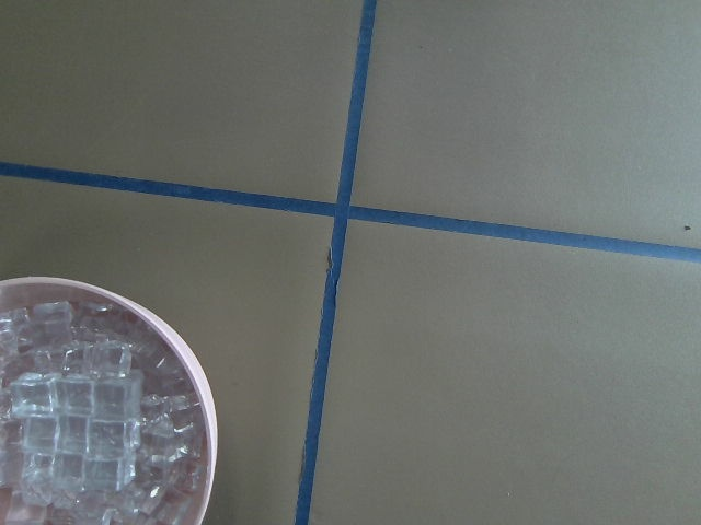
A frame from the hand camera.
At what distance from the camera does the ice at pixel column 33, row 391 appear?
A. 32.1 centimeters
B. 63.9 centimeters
A. 32.1 centimeters
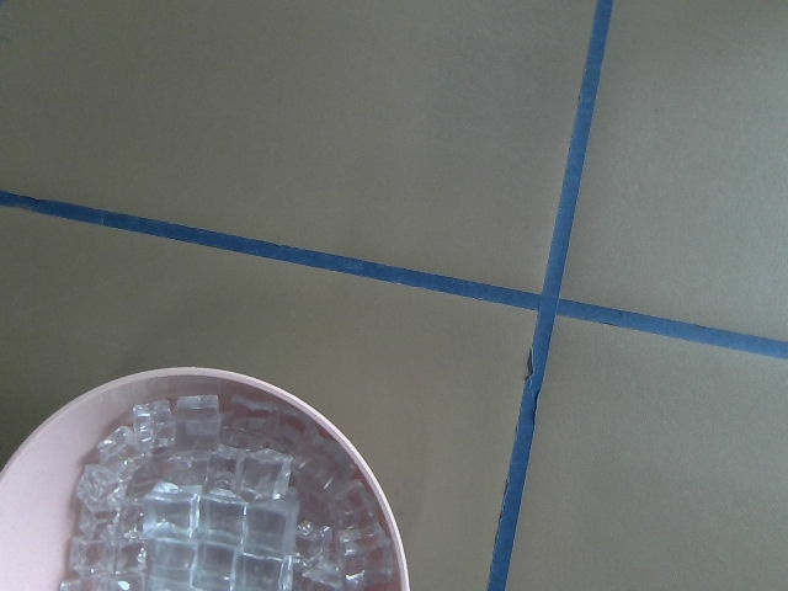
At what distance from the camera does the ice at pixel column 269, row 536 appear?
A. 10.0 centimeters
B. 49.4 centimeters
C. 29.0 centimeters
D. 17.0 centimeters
C. 29.0 centimeters
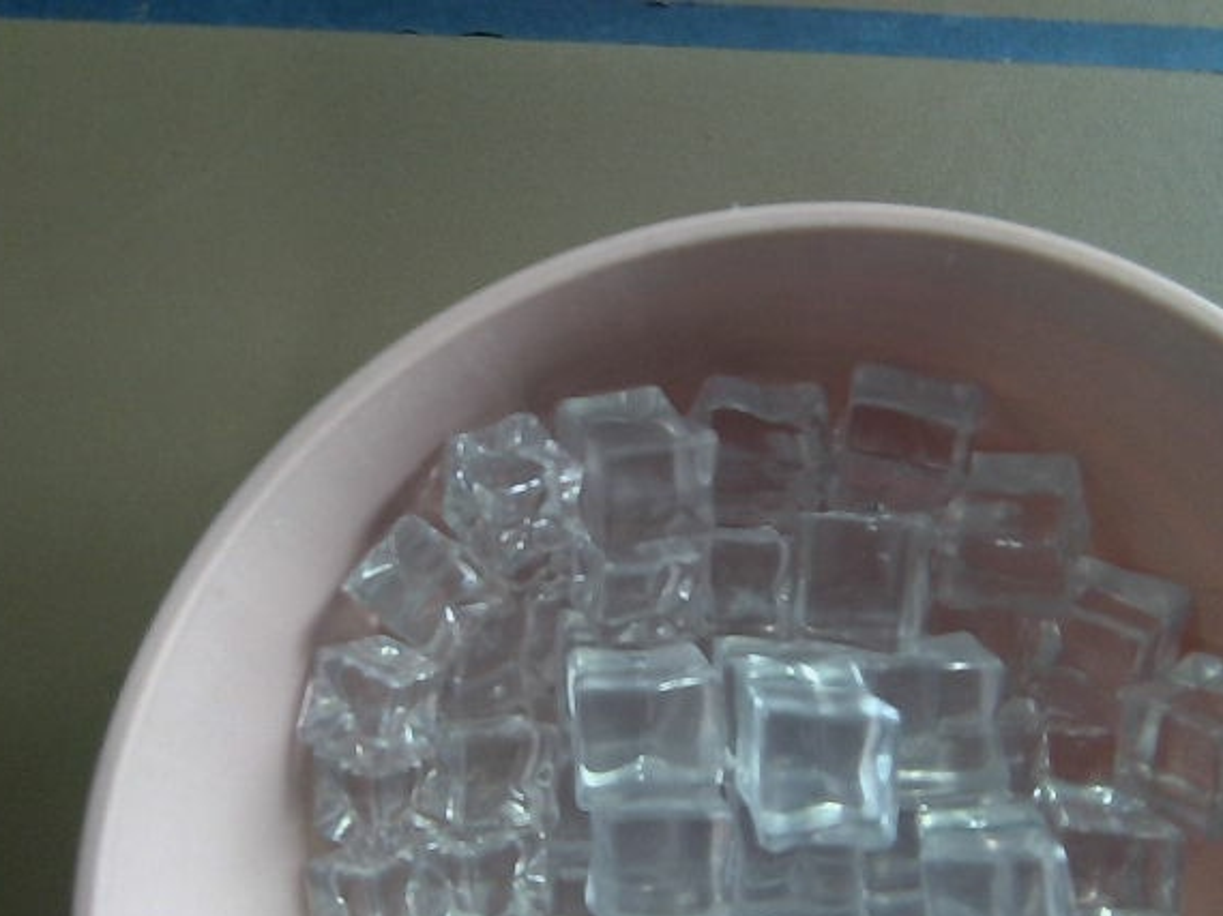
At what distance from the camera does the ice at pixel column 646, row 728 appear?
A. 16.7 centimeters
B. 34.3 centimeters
A. 16.7 centimeters
